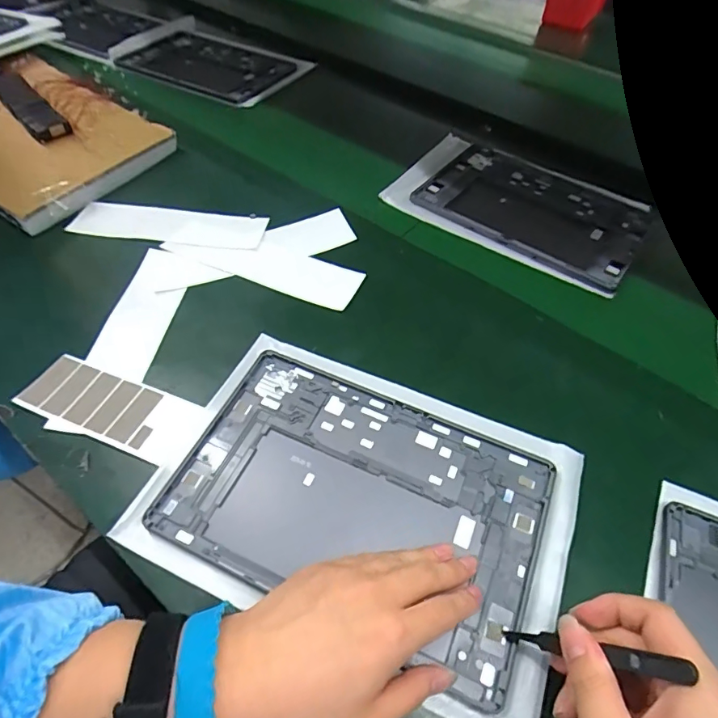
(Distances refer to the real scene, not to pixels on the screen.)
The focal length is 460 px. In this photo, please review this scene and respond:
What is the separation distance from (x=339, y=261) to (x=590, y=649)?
386mm

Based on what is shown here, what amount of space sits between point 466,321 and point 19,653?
37.5 cm

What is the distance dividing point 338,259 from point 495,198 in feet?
0.738

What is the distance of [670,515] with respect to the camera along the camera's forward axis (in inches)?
13.12

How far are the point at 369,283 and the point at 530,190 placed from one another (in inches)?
10.90

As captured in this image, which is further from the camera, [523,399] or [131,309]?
[131,309]

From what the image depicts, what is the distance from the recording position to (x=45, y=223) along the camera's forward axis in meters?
0.512

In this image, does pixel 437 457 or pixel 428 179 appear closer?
pixel 437 457

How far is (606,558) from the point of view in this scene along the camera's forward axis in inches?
12.43

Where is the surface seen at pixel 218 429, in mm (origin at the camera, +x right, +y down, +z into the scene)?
(-110, 56, 365)

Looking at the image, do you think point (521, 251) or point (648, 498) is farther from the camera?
point (521, 251)

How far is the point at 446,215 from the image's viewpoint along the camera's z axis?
0.542 meters

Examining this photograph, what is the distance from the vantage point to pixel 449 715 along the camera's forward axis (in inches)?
10.54

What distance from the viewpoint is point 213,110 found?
685mm

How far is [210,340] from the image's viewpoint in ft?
1.405

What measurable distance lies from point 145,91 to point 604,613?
0.836 m

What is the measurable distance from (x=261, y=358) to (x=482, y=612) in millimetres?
253

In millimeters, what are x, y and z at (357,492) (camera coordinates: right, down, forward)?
(-1, 98, 341)

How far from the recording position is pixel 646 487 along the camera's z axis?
34.7 cm

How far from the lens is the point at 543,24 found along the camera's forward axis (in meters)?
0.986

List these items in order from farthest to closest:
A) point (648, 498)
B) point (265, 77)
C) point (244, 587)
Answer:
point (265, 77) > point (648, 498) > point (244, 587)

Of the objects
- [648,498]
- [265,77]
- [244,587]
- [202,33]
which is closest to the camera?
[244,587]

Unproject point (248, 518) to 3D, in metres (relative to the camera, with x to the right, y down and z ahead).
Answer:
(-0.078, 0.113, 0.329)
